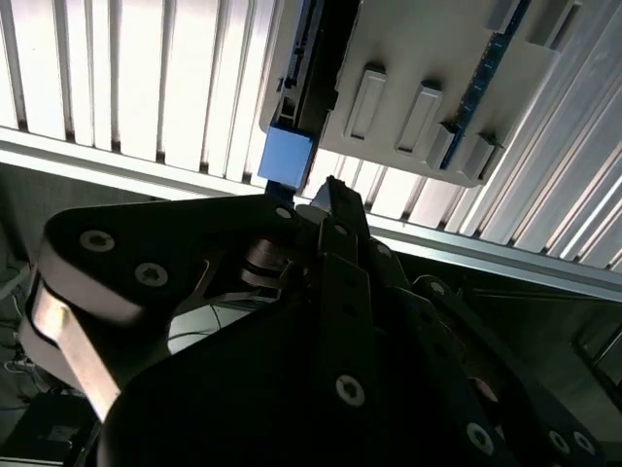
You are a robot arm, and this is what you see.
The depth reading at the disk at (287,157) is 17.9 centimeters.
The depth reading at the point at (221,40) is 29.5 centimeters.
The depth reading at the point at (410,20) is 28.0 centimeters.
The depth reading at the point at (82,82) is 31.2 centimeters.
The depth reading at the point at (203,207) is 9.9 centimeters.
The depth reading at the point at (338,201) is 14.7 centimeters.
